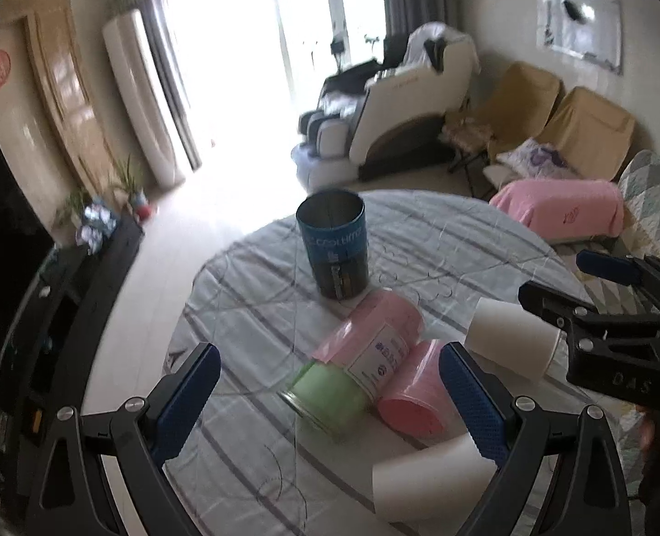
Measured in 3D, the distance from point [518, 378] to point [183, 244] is 1.82m.
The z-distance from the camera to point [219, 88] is 2.33m.
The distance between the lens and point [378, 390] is 0.21m.
